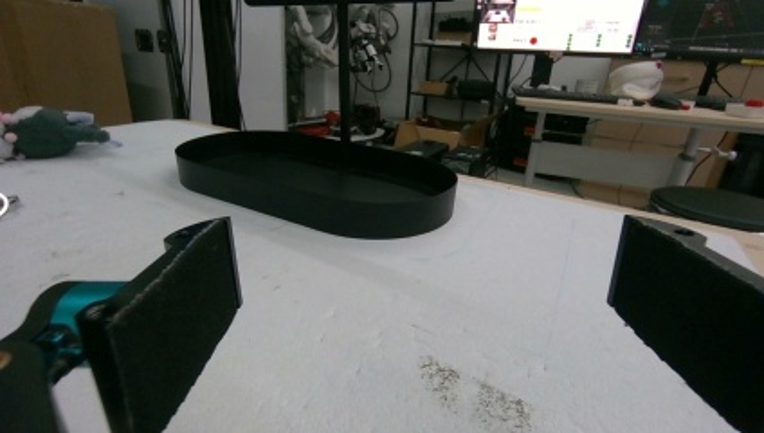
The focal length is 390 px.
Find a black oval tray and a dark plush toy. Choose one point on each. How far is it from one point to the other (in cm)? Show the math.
Black oval tray: at (399, 183), depth ≈ 41.7 cm
Dark plush toy: at (44, 132), depth ≈ 42.1 cm
Gap in the image plane ≈ 38.8 cm
Depth gap = 42.1 − 41.7 = 0.4 cm
Distance = √(gap in the image plane² + depth gap²) = √(38.8² + 0.4²) = 38.8 cm
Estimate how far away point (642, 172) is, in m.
1.646
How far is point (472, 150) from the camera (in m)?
1.911
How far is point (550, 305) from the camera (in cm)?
23.1
